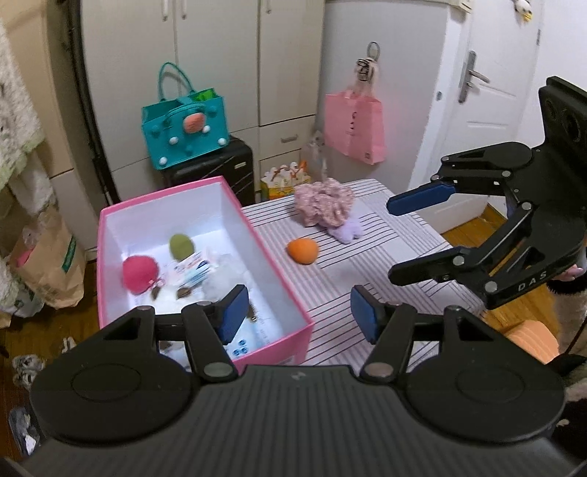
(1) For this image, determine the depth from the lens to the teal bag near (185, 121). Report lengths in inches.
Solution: 31.1 inches
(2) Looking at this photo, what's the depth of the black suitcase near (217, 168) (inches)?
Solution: 37.9 inches
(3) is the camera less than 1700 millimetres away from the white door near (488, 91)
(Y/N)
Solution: Y
